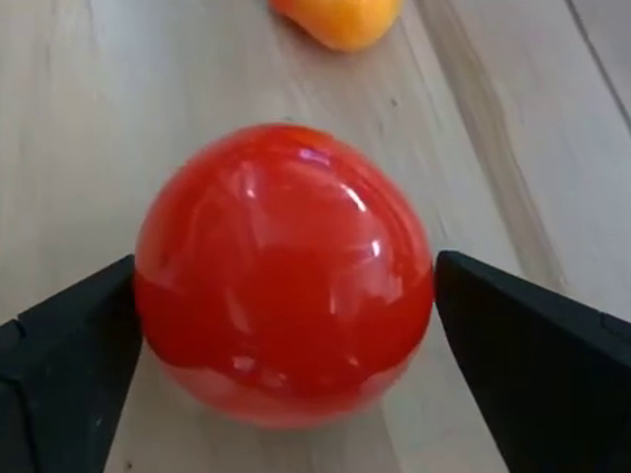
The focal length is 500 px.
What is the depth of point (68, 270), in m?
0.118
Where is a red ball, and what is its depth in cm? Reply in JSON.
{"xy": [282, 273], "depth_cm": 7.6}
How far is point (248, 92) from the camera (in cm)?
13.3
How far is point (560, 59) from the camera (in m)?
0.141
